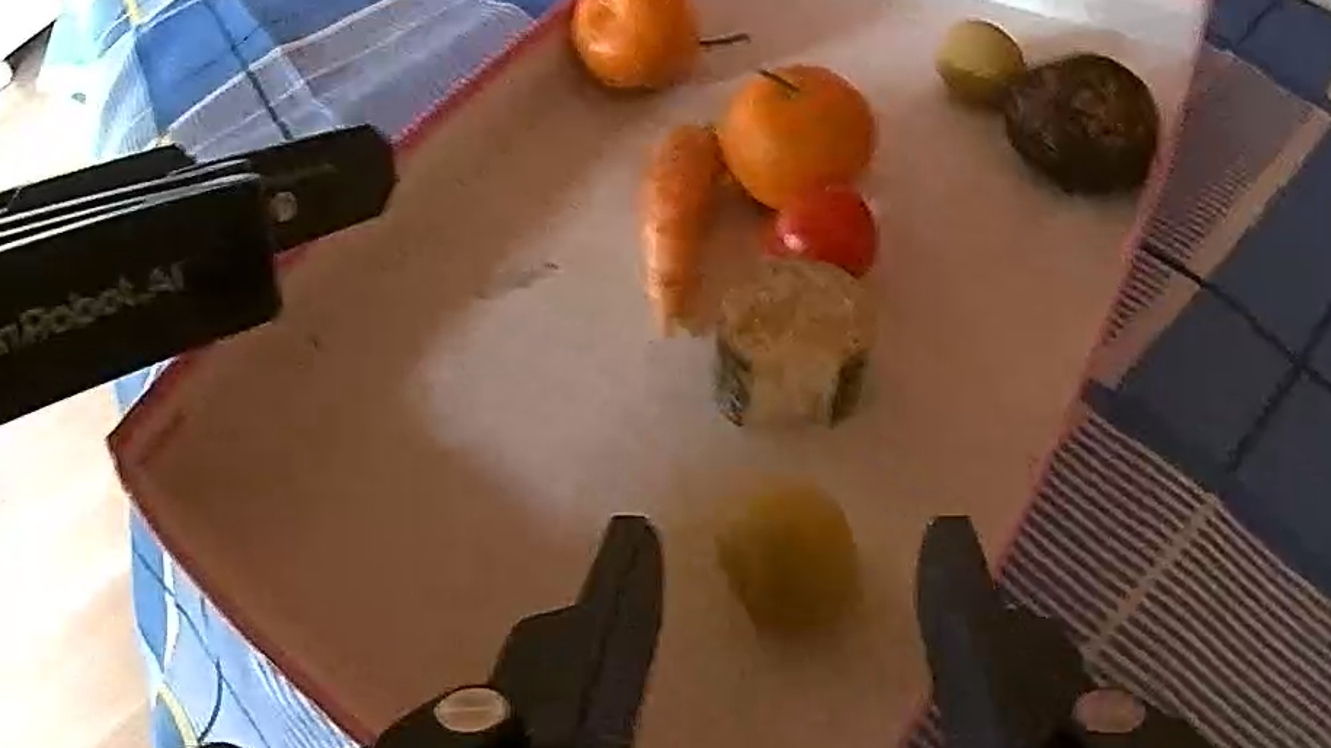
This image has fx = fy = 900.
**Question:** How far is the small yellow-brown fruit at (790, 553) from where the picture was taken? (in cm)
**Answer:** 16cm

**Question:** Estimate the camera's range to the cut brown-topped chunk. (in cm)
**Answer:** 18cm

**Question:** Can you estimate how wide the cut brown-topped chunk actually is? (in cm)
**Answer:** 3cm

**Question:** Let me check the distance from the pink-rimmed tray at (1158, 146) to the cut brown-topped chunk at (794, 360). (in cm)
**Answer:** 11cm

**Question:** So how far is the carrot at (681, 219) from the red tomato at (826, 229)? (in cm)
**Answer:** 4cm

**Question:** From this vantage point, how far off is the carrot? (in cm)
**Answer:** 22cm

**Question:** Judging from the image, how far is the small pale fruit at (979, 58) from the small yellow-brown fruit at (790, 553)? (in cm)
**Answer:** 16cm

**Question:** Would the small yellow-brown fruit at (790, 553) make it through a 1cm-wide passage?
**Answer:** nope

